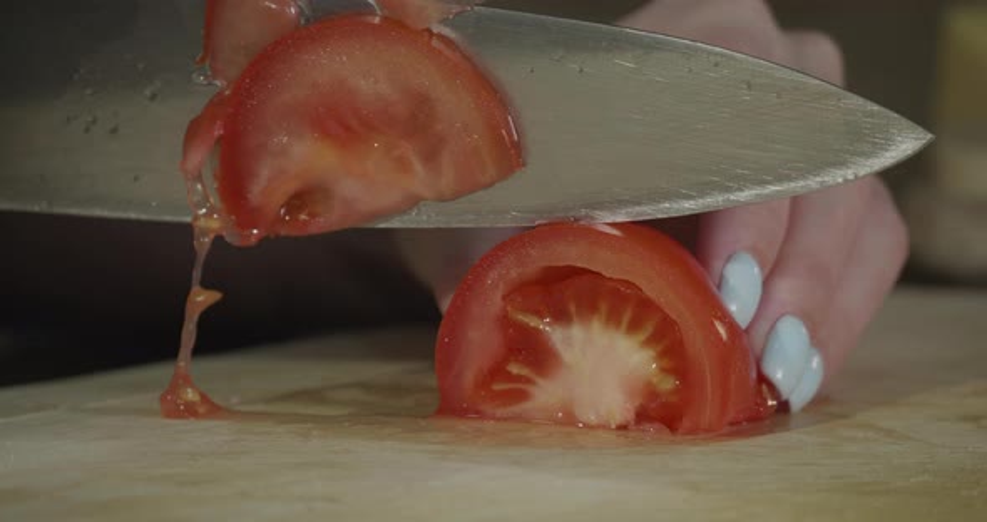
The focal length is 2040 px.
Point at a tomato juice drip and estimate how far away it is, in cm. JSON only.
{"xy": [194, 308], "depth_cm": 38.6}
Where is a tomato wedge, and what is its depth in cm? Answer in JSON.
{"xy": [596, 335], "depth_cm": 38.8}
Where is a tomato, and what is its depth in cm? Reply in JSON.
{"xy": [350, 129], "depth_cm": 38.5}
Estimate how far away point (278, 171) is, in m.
0.384
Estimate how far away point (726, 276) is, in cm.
39.7
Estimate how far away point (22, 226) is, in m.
0.560
